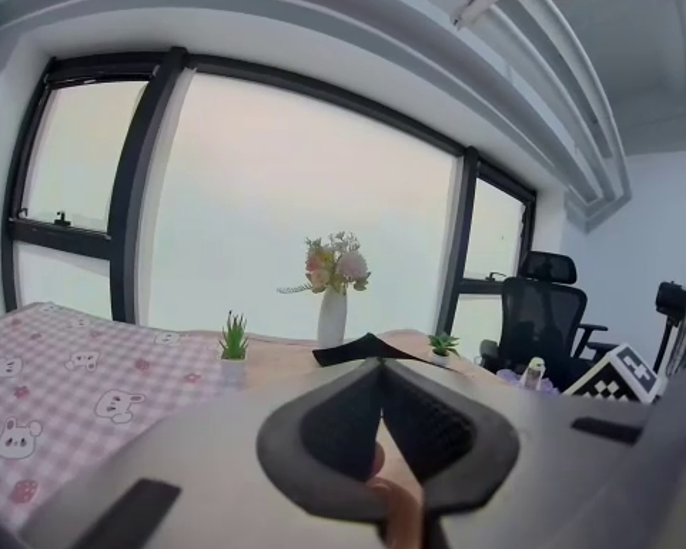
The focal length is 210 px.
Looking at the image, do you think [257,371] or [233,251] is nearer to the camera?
[257,371]

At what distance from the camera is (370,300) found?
1150mm

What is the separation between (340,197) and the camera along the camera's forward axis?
100.4 centimetres

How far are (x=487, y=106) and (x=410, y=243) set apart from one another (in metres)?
0.871

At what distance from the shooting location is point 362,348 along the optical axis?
0.609 meters

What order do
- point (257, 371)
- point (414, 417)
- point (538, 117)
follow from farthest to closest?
1. point (538, 117)
2. point (257, 371)
3. point (414, 417)

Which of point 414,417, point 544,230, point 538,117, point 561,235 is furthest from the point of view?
point 544,230

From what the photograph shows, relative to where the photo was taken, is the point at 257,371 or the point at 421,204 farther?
the point at 421,204

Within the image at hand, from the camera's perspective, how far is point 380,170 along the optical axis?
40.65 inches

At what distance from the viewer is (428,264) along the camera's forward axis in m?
1.222

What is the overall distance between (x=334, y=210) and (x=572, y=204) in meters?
2.198

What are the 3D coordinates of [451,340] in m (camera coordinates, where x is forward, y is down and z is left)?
(0.555, 0.194, -0.302)

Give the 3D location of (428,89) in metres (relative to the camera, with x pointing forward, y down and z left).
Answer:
(0.684, -0.804, -0.344)

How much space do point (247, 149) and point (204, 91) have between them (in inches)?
14.54

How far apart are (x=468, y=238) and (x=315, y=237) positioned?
0.921 m

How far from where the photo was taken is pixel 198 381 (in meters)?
0.390

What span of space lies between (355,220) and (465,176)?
2.511ft

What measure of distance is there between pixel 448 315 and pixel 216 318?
1.262 meters

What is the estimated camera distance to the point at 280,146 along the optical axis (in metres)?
0.880

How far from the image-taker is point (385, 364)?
10.3cm

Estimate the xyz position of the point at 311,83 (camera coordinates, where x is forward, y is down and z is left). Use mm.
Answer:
(787, -875, 180)

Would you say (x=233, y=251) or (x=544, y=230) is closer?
(x=233, y=251)

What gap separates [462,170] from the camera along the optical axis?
1.112m
